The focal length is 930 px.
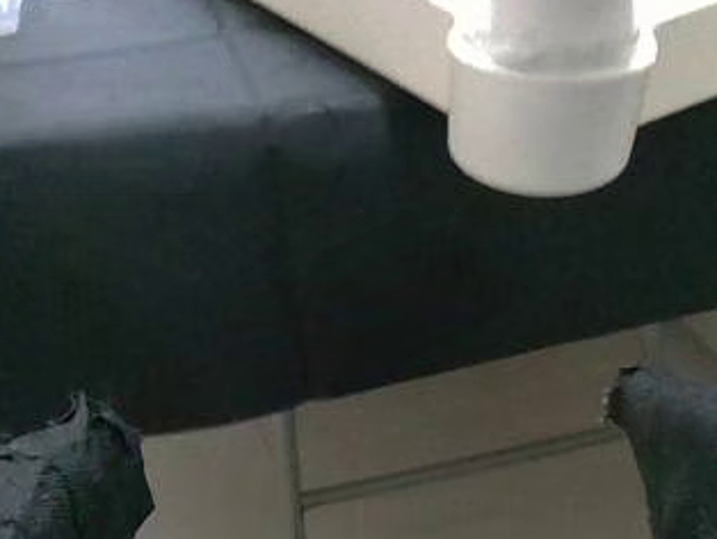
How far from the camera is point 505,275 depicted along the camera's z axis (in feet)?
1.04

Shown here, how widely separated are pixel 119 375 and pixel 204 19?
15.2cm

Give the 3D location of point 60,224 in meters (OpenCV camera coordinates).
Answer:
(-0.091, -0.013, 0.281)

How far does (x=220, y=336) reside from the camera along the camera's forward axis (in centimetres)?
30.4

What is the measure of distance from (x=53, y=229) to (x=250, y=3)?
15.1cm

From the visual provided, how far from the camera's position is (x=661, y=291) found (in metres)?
0.34

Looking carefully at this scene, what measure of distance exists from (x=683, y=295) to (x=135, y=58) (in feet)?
0.71

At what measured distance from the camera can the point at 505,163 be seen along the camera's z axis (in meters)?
0.27

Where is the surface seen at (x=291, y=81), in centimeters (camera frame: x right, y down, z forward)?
(-2.3, -6.4, 31.8)

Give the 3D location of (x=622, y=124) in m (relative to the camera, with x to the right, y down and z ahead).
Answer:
(0.073, -0.040, 0.263)

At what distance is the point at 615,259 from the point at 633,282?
0.50 inches

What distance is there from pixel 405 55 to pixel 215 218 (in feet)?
0.26

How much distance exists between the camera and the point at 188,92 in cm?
31.3

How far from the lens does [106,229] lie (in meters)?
0.28

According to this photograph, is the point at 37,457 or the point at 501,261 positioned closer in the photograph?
the point at 37,457

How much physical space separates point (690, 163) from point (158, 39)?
0.647 feet

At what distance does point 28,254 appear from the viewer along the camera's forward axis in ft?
0.93

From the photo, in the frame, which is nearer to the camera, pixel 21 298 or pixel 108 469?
pixel 108 469

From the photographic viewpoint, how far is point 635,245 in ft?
1.06

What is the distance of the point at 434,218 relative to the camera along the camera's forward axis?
11.94 inches
